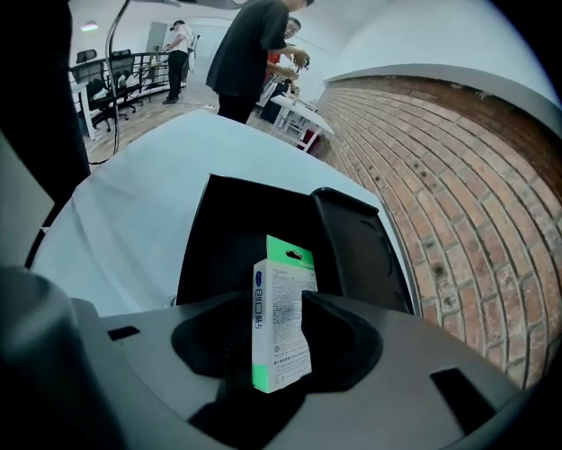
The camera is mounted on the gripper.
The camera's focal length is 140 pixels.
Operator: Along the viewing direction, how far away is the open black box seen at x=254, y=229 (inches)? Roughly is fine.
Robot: 7 inches
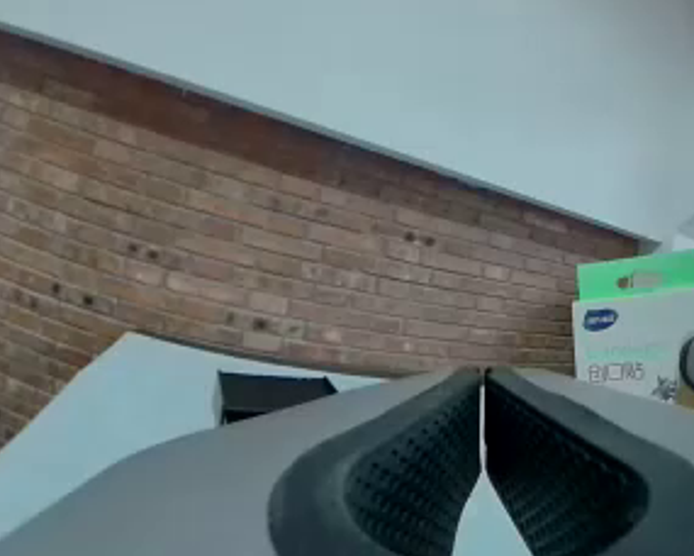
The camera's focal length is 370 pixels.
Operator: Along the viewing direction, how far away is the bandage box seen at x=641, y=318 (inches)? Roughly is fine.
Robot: 6 inches
